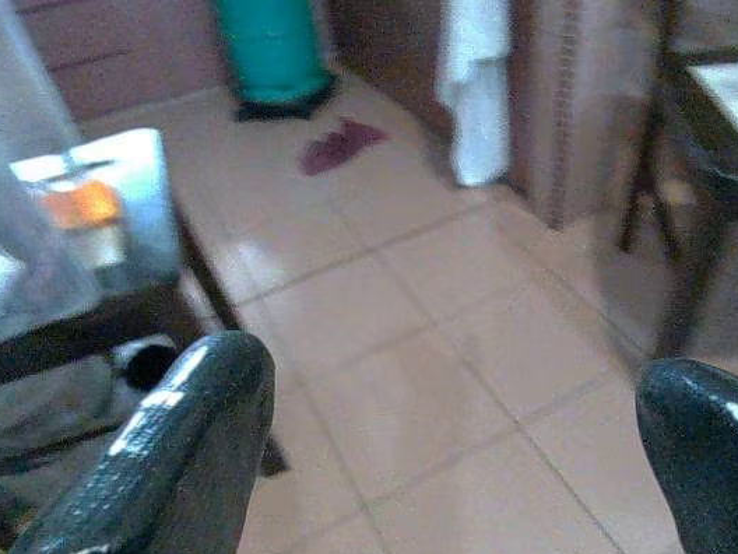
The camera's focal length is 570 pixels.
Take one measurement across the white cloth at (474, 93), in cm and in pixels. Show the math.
True size ≈ 15.2 cm
Opposite edges: (436, 93), (506, 93)
Size in pixels = 506 - 436 = 70 px
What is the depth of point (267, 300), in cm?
116.2
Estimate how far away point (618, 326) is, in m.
1.020
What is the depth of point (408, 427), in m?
0.927
